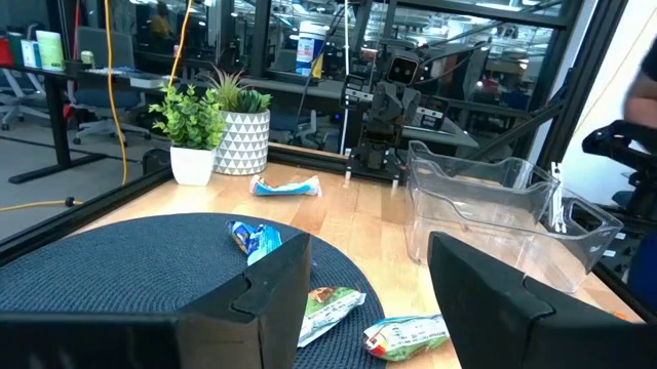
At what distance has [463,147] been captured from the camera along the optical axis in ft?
3.38

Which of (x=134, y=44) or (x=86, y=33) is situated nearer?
(x=86, y=33)

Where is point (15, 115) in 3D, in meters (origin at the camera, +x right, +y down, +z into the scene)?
(-3.423, -0.789, 3.571)

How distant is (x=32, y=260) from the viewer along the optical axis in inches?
13.31

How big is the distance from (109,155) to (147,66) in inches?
48.70

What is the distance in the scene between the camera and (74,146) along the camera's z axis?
3.19 metres

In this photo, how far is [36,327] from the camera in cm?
3.6

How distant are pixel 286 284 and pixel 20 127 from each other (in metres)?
4.79

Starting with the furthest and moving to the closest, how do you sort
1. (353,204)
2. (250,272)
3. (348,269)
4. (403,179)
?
(403,179) → (353,204) → (348,269) → (250,272)

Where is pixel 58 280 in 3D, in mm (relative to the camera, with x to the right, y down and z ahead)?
(-266, 90, 320)

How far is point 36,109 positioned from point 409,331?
474.9cm

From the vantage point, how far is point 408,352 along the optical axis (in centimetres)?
29.5

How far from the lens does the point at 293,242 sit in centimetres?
9.4

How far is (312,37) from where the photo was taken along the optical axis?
1346 mm

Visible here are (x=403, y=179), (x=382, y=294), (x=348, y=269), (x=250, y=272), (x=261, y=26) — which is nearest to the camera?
(x=250, y=272)

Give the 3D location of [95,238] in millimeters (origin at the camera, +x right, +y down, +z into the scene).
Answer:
(-282, 61, 394)

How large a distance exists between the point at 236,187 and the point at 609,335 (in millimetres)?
609

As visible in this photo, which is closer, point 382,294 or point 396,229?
point 382,294

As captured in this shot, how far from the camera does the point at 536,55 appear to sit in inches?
123.36

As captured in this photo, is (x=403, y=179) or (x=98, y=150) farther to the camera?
(x=98, y=150)

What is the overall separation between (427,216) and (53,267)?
427 millimetres

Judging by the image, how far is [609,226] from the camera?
42.3cm

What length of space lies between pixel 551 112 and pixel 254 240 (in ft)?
2.09
